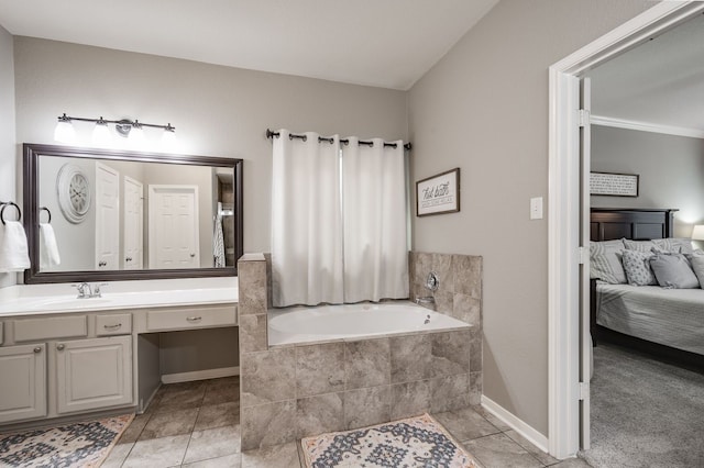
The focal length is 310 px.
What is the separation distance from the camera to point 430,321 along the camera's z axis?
2.38 m

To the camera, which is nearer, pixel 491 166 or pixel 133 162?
pixel 491 166

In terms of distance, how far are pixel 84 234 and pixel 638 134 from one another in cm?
603

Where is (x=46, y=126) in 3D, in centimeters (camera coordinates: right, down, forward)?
(-223, -78, 229)

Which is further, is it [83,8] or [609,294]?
[609,294]

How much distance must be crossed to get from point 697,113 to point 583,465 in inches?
172

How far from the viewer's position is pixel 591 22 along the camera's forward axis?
1.42 m

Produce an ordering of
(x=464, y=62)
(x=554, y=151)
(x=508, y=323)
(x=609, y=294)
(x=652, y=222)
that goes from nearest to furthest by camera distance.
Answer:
(x=554, y=151) < (x=508, y=323) < (x=464, y=62) < (x=609, y=294) < (x=652, y=222)

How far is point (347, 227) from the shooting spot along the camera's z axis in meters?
2.85

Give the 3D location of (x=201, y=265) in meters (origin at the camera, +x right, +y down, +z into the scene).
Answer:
(-1.24, 0.26, 2.59)

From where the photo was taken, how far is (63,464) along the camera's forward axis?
1.60 metres

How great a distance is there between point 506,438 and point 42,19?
3902mm

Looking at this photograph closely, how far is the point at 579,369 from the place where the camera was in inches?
64.2

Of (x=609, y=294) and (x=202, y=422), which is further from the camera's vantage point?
(x=609, y=294)

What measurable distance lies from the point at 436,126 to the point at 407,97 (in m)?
0.68

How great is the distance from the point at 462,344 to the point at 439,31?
7.21 ft

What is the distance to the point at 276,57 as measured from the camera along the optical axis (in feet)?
8.38

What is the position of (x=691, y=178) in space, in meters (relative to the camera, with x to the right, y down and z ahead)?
(4.57, -0.75, 4.23)

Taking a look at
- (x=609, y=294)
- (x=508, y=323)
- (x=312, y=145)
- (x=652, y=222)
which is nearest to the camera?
(x=508, y=323)

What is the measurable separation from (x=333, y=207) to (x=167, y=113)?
5.02 ft

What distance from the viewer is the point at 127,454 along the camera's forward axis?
1.68 meters

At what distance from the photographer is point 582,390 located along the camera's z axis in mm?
1622

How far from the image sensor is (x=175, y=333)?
2.59 meters
